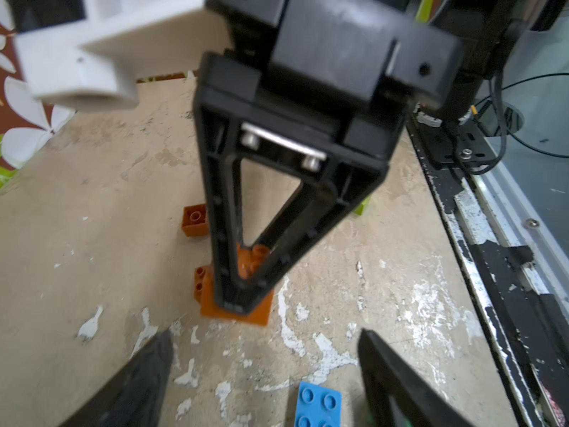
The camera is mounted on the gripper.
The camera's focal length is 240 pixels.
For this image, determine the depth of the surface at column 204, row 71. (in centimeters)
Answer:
~6.6 cm.
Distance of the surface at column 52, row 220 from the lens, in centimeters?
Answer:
~33.7 cm.
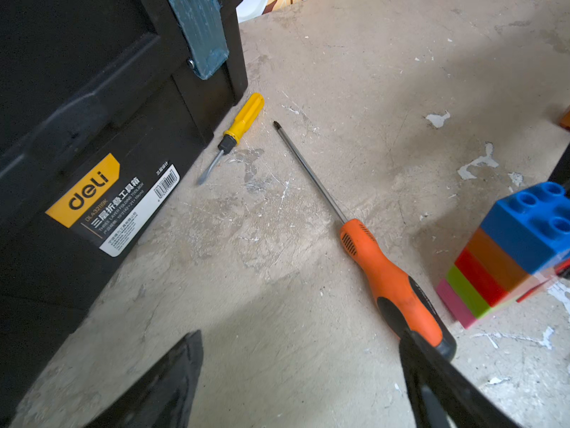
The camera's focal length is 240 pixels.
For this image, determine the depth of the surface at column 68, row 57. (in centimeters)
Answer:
~13.7 cm.
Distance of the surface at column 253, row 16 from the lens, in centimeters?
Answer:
~42.9 cm.
